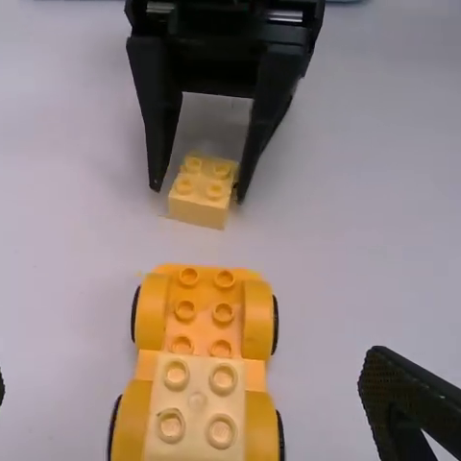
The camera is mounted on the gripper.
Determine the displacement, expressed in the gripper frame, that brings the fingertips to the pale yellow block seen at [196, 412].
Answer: Move 0.005 m to the right, 0.034 m down and 0.014 m forward.
